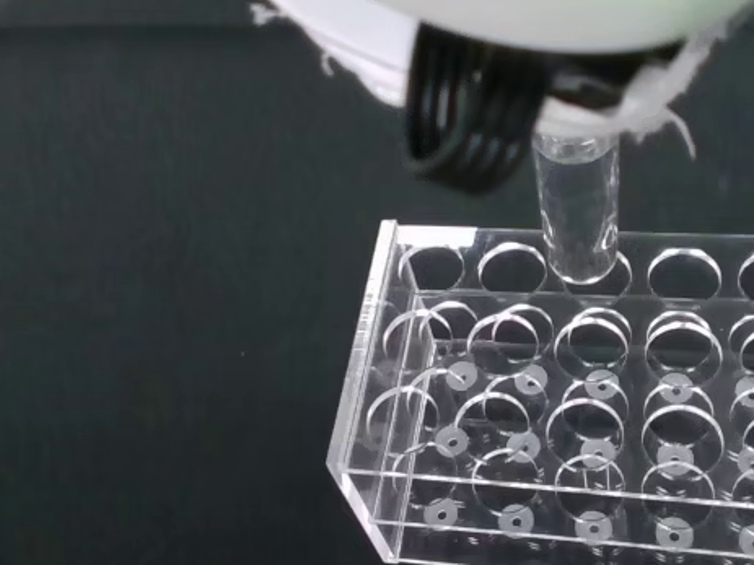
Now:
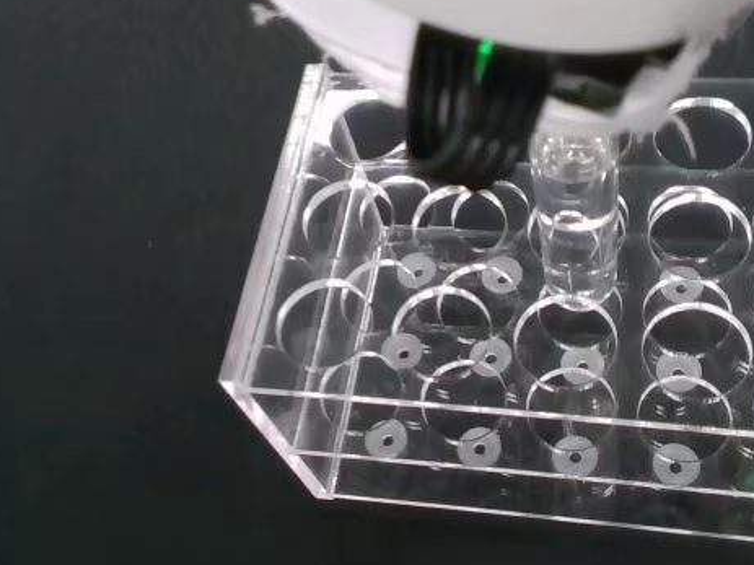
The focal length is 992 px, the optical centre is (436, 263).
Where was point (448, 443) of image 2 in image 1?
[492, 514]
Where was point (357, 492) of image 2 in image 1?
[417, 556]
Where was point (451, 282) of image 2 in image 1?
[493, 387]
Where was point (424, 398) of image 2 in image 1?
[474, 476]
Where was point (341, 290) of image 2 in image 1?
[406, 393]
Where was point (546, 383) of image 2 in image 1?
[570, 466]
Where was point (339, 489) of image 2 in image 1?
[403, 554]
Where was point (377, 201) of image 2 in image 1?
[430, 321]
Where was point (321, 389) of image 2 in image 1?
[394, 470]
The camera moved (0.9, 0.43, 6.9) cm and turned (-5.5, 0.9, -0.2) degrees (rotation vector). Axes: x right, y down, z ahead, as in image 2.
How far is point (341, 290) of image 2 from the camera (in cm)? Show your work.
Same point in image 1: (406, 393)
Lens distortion: small
With the camera's turn undone = (406, 393) rotated by (5.5, -0.9, 0.2) degrees = (390, 297)
Shift in x = 390 - 341 = 49 px
Pixels from centre = 390 - 436 = -46 px
Depth = (focal length * move right - pixels from centre * move ahead) / shift = (992 * 0.9 - (-46) * 6.9) / 49 = (892.8 - (-317.4)) / 49 = 1210.2 / 49 = 24.7 cm
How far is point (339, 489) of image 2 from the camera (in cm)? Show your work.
Same point in image 1: (403, 554)
Lens distortion: small
With the camera's turn undone = (403, 554) rotated by (5.5, -0.9, 0.2) degrees = (387, 453)
Shift in x = 387 - 339 = 48 px
Pixels from centre = 387 - 436 = -49 px
Depth = (focal length * move right - pixels from centre * move ahead) / shift = (992 * 0.9 - (-49) * 6.9) / 48 = (892.8 - (-338.1)) / 48 = 1230.9 / 48 = 25.6 cm
